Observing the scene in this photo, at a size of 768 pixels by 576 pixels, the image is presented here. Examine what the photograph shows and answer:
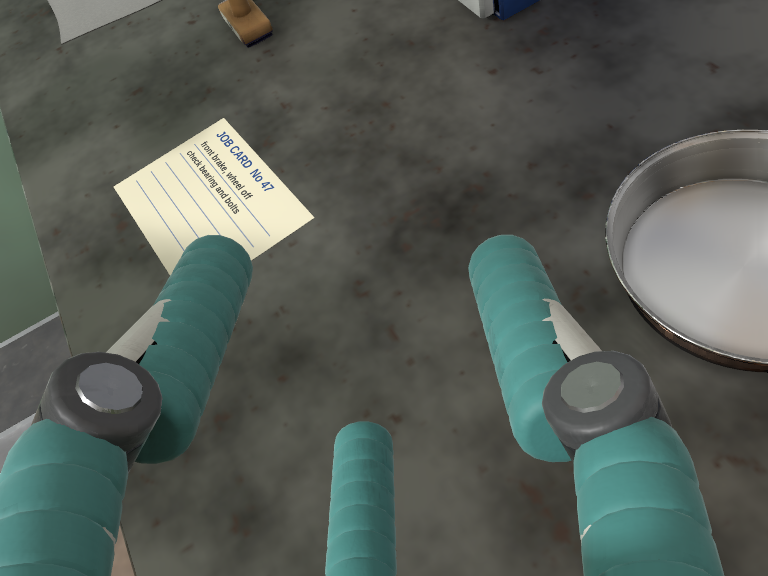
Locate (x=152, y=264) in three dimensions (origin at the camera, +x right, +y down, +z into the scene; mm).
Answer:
(-167, -17, 468)

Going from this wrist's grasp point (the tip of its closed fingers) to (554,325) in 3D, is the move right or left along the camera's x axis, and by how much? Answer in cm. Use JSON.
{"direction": "right", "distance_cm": 3.1}

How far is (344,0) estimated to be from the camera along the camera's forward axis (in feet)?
1.964

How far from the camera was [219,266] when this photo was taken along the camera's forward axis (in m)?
0.117

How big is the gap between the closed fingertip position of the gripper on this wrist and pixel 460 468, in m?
0.234

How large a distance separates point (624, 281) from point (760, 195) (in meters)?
0.118

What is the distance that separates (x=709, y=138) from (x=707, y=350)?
0.459 ft

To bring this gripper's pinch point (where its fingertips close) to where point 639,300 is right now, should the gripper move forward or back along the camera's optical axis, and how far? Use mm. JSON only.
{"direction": "forward", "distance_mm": 203}

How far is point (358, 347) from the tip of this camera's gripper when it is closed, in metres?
0.269

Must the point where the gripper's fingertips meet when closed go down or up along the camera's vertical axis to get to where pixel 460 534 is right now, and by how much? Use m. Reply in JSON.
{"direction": "down", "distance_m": 0.109}

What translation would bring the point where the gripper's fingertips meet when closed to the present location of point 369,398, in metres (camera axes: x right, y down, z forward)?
(-0.004, 0.049, 0.248)

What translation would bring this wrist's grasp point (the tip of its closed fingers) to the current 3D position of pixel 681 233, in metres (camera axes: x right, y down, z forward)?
(0.178, -0.047, 0.251)

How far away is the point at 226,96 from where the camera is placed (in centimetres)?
55.7

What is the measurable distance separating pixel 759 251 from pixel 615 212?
83 mm

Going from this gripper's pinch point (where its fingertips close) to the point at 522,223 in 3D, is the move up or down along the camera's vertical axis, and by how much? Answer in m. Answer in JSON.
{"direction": "up", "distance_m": 0.057}

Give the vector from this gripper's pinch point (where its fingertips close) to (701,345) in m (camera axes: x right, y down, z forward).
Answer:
(0.156, 0.013, 0.181)

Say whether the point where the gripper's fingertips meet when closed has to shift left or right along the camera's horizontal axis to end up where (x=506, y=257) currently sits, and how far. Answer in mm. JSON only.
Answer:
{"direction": "right", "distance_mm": 27}

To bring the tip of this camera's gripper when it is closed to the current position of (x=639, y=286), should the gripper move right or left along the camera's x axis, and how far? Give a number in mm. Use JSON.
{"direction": "right", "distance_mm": 149}

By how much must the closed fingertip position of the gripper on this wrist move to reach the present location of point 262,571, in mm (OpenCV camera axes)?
(-58, 132, 207)

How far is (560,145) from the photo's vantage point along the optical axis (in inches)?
17.77
